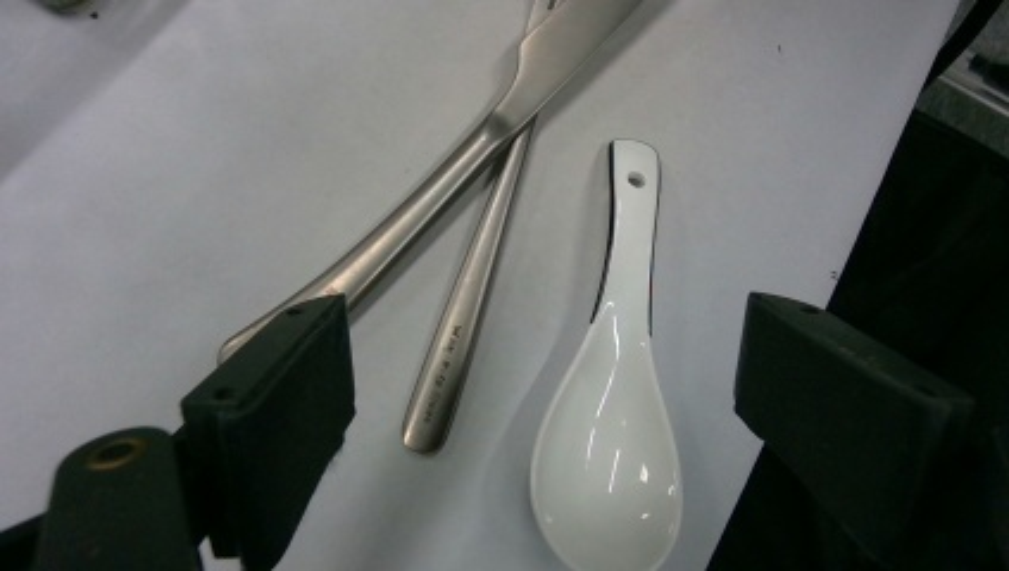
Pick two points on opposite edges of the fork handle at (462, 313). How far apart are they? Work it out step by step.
Physical size ≈ 10.7 cm
Edge pixels: (417, 450), (524, 131)
Apparent size = √((524 − 417)² + (450 − 131)²) = 336 px
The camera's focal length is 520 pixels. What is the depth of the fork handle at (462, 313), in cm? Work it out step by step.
Depth = focal length × physical size ÷ apparent size = 520 × 10.7 ÷ 336 = 16.6 cm
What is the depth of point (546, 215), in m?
0.172
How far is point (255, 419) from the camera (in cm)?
6.6
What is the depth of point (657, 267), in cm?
17.1
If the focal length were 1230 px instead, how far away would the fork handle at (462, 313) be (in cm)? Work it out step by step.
Depth = focal length × physical size ÷ apparent size = 1230 × 10.7 ÷ 336 = 39.2 cm
